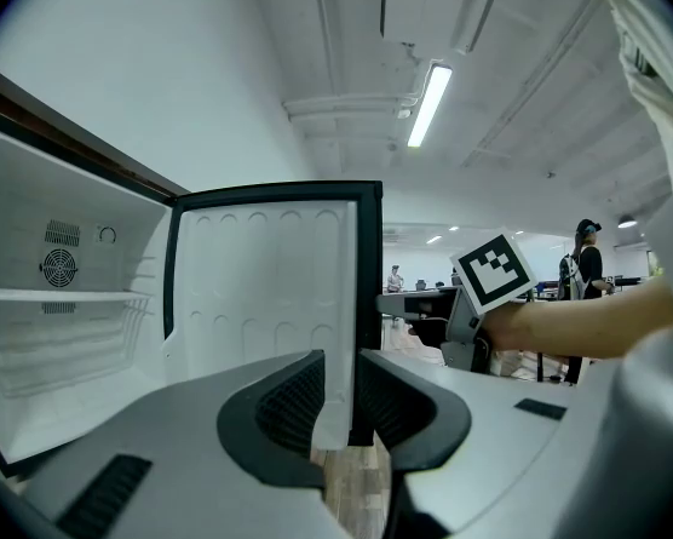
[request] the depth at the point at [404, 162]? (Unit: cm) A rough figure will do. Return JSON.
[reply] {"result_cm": 291}
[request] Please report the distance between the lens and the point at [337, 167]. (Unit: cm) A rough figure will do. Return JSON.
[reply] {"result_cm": 297}
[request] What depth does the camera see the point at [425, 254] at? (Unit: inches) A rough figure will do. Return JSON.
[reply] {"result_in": 161}
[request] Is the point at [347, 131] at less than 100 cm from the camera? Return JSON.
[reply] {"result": false}
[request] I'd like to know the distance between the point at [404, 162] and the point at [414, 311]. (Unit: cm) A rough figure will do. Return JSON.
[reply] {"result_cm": 355}
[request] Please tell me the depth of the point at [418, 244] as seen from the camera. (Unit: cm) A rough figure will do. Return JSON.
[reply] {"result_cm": 413}
